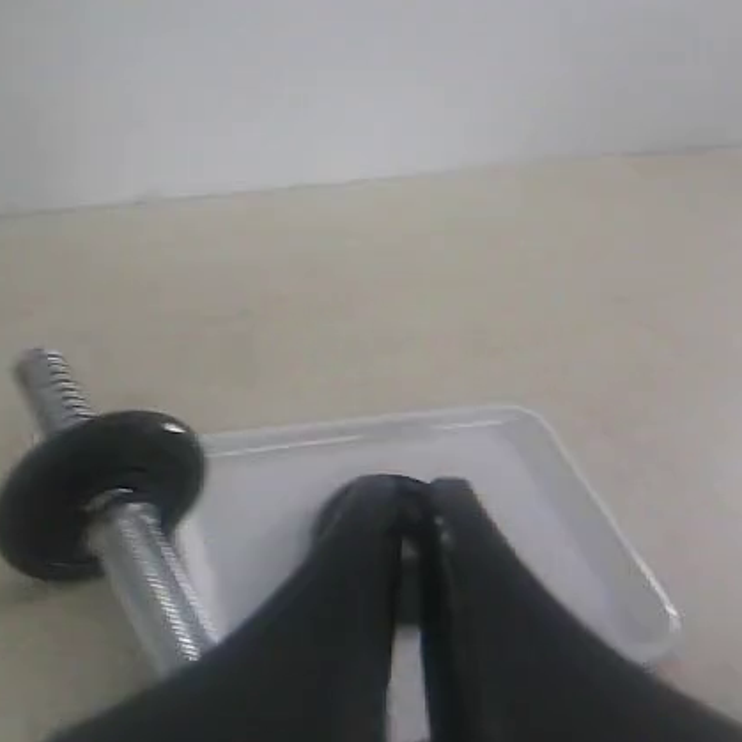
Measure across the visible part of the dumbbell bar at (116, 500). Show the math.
True size ~ 9.4 cm
Opposite edges: (59, 580), (174, 420)
Size in the image = sqrt((174 - 59)**2 + (580 - 420)**2) = 197 px
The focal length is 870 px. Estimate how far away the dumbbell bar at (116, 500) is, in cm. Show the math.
Depth = focal length * true size / size in the image = 870 * 9.4 / 197 = 41.5 cm
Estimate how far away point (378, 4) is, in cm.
68.0
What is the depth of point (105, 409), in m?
0.507
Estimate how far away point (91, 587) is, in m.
0.418
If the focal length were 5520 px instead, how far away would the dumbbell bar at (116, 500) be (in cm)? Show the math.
Depth = focal length * true size / size in the image = 5520 * 9.4 / 197 = 263.4 cm
